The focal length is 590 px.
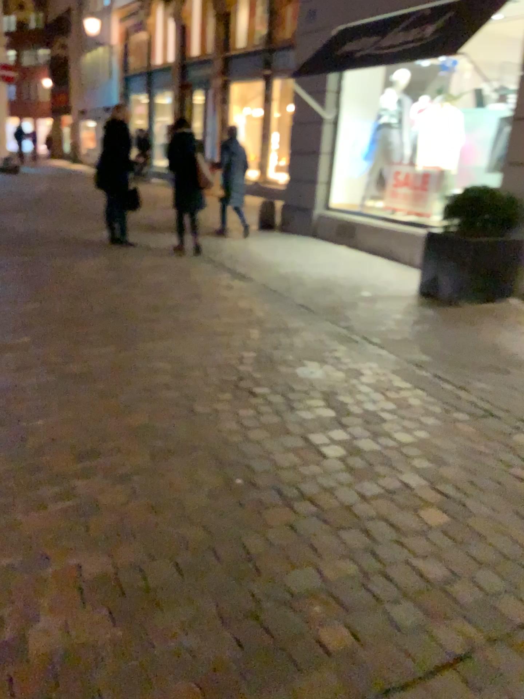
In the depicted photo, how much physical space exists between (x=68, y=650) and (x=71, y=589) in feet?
0.69

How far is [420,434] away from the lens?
2.85 metres

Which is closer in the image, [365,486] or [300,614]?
[300,614]

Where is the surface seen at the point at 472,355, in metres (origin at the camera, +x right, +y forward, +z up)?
(1.47, 4.10, -0.09)

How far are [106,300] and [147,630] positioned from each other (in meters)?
3.34

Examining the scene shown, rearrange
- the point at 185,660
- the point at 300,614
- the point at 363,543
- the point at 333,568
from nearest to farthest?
1. the point at 185,660
2. the point at 300,614
3. the point at 333,568
4. the point at 363,543

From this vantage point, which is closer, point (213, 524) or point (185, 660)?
point (185, 660)

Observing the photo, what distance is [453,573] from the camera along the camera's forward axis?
1865 millimetres

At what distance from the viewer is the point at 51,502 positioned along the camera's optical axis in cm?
209

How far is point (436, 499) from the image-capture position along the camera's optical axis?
7.50 ft

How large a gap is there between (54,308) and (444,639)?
11.6ft

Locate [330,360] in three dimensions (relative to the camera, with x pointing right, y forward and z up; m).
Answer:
(0.44, 3.76, -0.12)

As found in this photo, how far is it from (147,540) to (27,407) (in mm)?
1210

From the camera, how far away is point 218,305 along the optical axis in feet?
15.5

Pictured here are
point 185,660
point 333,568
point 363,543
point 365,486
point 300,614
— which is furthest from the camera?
point 365,486

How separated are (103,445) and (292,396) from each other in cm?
107

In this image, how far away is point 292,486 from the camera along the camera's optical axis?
7.50 feet

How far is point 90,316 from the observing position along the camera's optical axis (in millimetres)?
4188

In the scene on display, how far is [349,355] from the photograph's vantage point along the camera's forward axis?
390cm

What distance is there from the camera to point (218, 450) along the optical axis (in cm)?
250

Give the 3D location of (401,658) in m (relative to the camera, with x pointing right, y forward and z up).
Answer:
(0.36, 1.52, -0.82)

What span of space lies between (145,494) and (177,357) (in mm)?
1453
